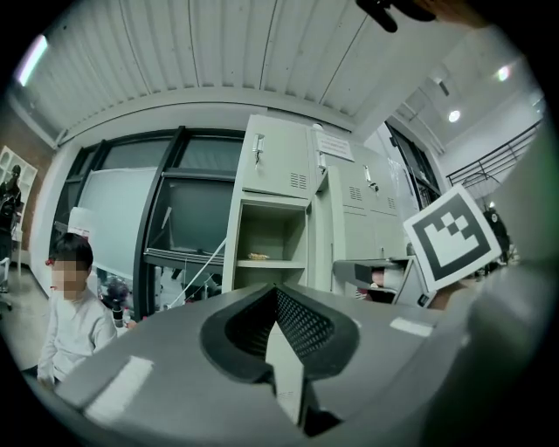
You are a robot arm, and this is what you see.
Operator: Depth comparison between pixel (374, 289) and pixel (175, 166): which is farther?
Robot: Pixel (175, 166)
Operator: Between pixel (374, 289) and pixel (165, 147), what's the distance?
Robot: 214.6 centimetres
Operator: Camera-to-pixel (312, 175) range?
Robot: 52.7 centimetres
